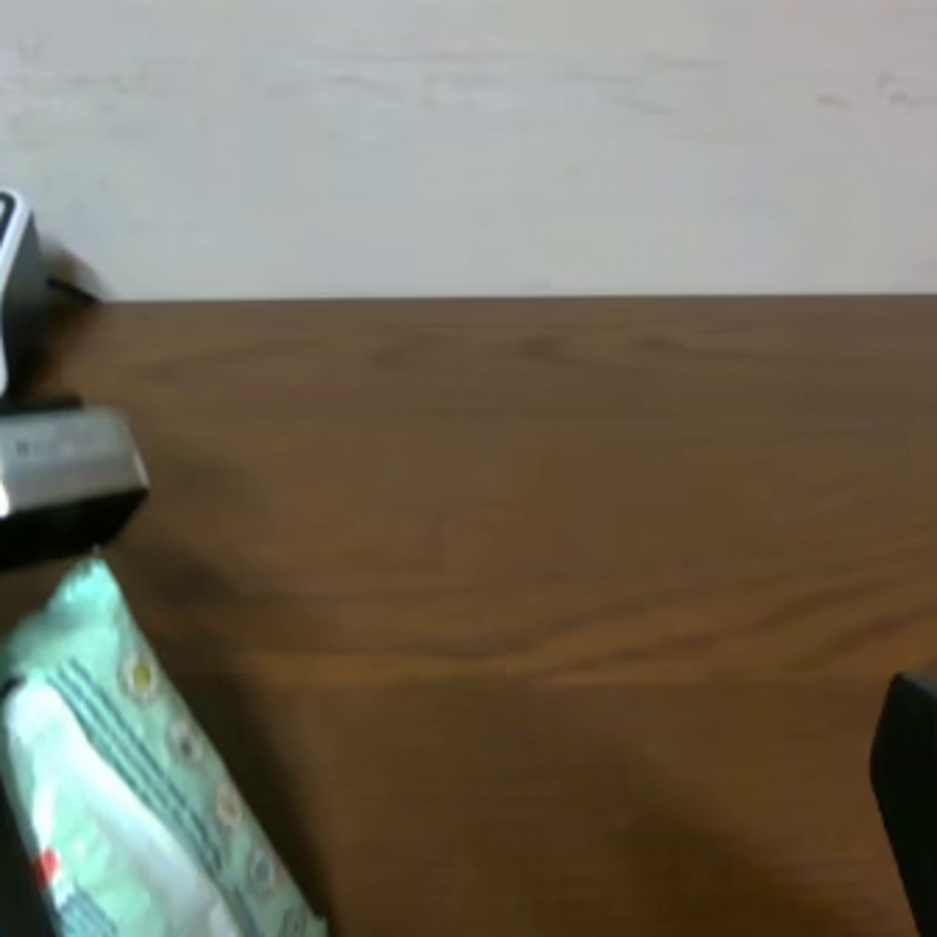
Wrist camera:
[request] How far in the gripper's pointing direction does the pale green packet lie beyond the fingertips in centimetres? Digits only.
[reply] 6.0
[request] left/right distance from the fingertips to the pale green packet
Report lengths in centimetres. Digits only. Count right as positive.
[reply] -6.1
